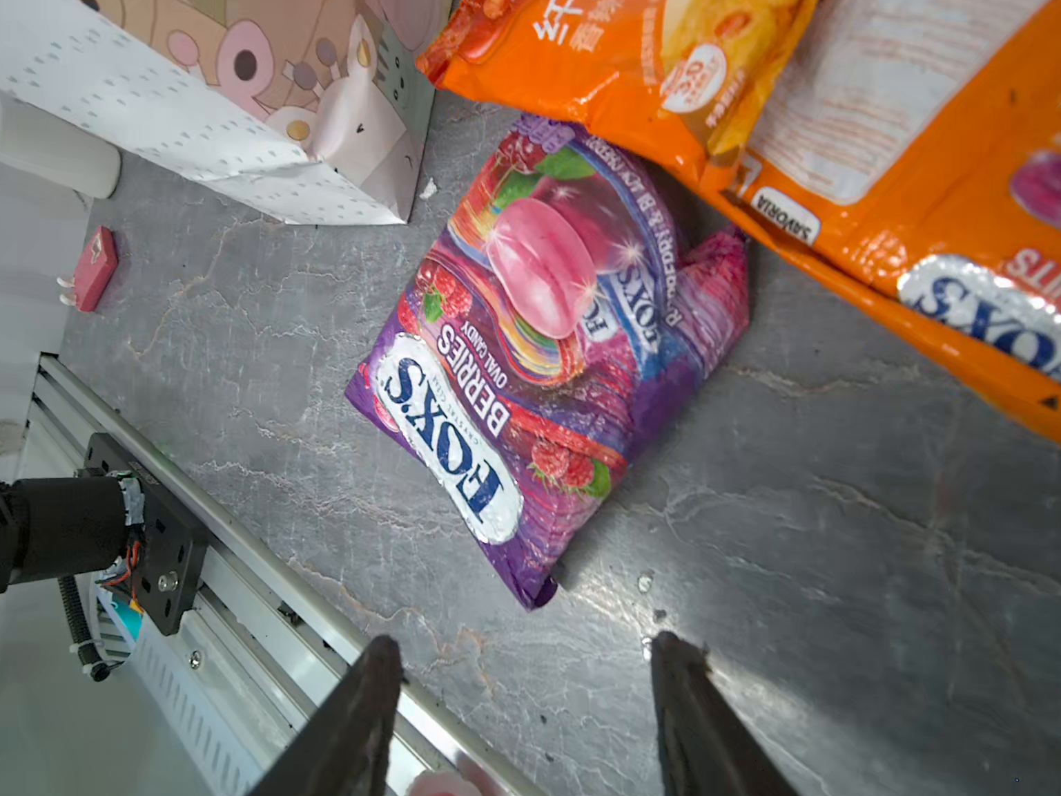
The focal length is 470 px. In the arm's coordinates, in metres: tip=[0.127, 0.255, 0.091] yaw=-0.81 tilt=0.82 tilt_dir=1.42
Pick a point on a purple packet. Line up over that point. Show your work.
Purple packet: pixel (528, 371)
Where the gripper would land: (645, 583)
Gap right in the picture: about -0.025 m
Gap up in the picture: about 0.067 m
Picture right, in the arm's axes = (cos(yaw), sin(yaw)) = (cos(-0.81), sin(-0.81)) = (0.689, -0.724)
Picture up, in the arm's axes = (-sin(yaw), cos(yaw)) = (0.724, 0.689)
Move = gap right * picture right + gap up * picture up = -0.025 * (0.689, -0.724) + 0.067 * (0.724, 0.689) = (0.031, 0.064) m
Target = tip + move = (0.127, 0.255) + (0.031, 0.064) = (0.158, 0.319) m
Distance to move = sqrt(0.031^2 + 0.064^2) = 0.071 m
Lined up to begin with (within 0.02 m)? 0.071 >= 0.02, so no
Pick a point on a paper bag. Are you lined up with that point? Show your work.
Paper bag: pixel (162, 112)
Where the gripper would land: (645, 583)
Gap right in the picture: about -0.160 m
Gap up in the picture: about 0.170 m
Picture right, in the arm's axes = (cos(yaw), sin(yaw)) = (cos(-0.81), sin(-0.81)) = (0.689, -0.724)
Picture up, in the arm's axes = (-sin(yaw), cos(yaw)) = (0.724, 0.689)
Move = gap right * picture right + gap up * picture up = -0.160 * (0.689, -0.724) + 0.170 * (0.724, 0.689) = (0.013, 0.233) m
Target = tip + move = (0.127, 0.255) + (0.013, 0.233) = (0.140, 0.488) m
Distance to move = sqrt(0.013^2 + 0.233^2) = 0.233 m
Lined up (within 0.02 m)? 0.233 >= 0.02, so no
